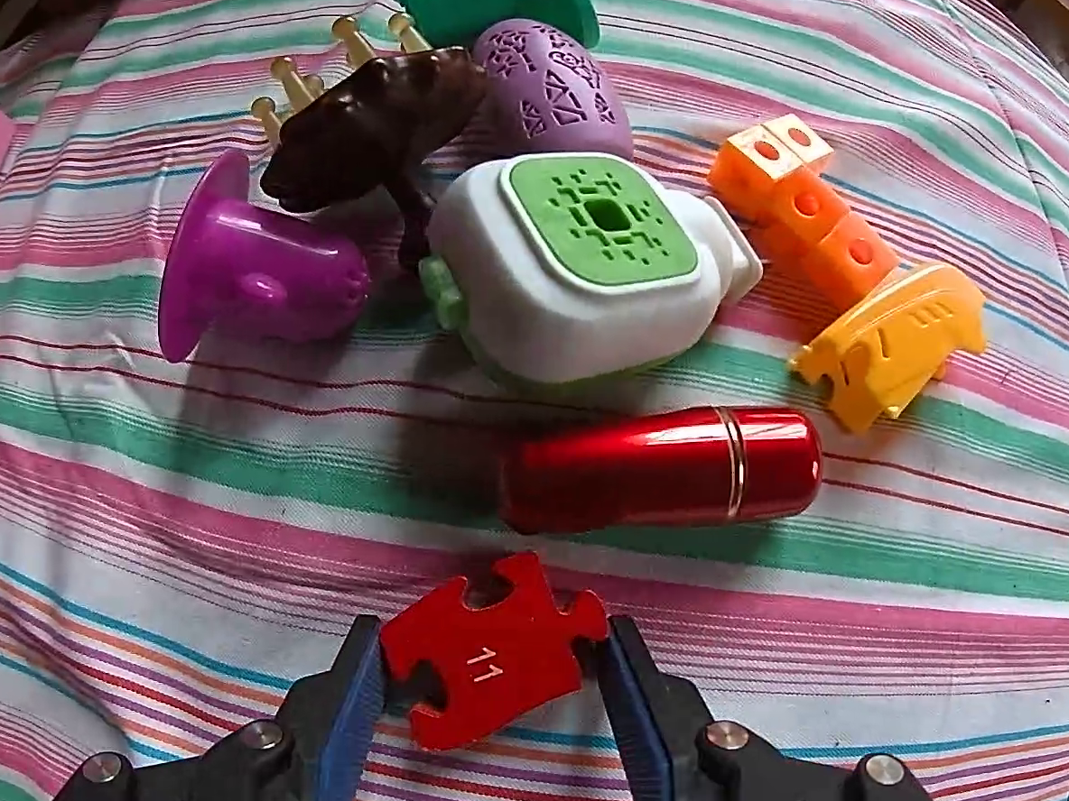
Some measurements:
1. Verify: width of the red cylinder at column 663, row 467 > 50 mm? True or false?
False
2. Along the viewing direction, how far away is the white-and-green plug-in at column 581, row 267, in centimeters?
Roughly 9.7 cm.
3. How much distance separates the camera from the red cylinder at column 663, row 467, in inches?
Its depth is about 4.4 in.
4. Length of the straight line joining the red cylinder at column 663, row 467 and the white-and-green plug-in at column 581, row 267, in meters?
Somewhere around 0.044 m.
